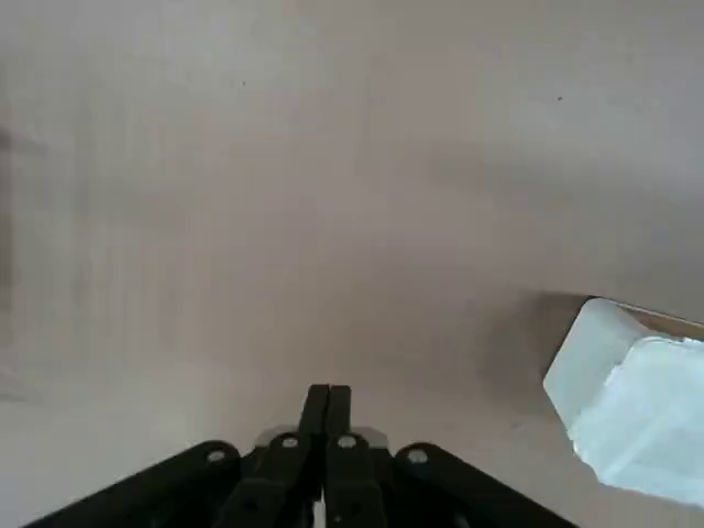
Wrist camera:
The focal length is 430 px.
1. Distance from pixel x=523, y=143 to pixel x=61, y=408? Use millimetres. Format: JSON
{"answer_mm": 636}
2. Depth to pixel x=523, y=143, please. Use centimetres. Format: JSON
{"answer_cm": 42.1}
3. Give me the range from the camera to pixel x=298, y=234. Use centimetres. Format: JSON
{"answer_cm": 45.7}
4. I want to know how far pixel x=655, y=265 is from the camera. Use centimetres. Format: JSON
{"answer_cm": 46.8}
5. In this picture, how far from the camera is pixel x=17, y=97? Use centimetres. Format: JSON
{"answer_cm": 40.6}
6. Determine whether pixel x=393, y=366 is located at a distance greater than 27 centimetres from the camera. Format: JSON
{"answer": true}
